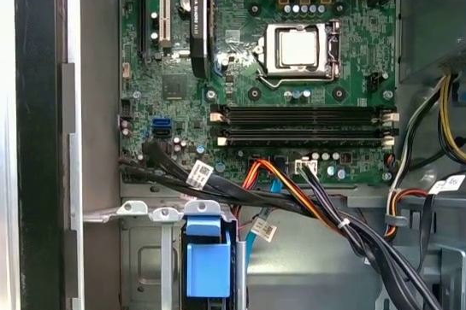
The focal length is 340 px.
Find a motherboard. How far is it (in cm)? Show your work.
Location: (235, 79)
Edges: (121, 90), (394, 90)
Span in pixels = 394 − 121 = 273 px
Physical span ≈ 24.4 cm
Distance = focal length × physical span / span in pixels = 340 × 24.4 / 273 = 30.4 cm
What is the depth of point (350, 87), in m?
0.30
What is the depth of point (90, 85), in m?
0.21
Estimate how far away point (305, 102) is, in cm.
30.0
